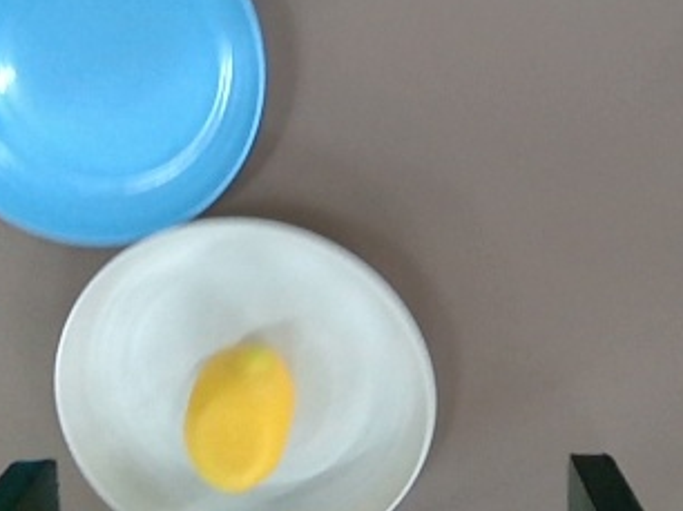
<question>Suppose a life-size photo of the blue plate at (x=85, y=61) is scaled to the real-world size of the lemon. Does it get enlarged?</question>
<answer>no</answer>
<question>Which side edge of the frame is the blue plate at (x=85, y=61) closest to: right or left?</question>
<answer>left</answer>
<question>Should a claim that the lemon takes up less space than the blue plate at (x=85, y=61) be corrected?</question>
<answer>no</answer>
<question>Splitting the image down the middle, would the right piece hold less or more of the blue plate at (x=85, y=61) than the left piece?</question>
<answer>less</answer>
